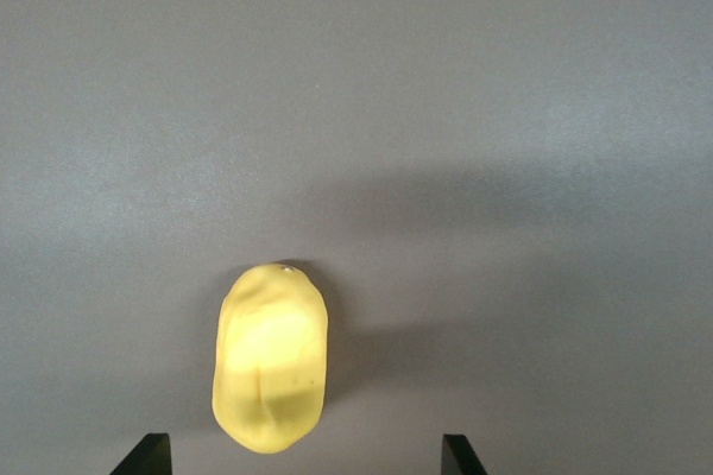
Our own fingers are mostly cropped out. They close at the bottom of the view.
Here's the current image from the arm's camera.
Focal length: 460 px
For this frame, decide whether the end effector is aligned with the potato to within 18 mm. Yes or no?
No
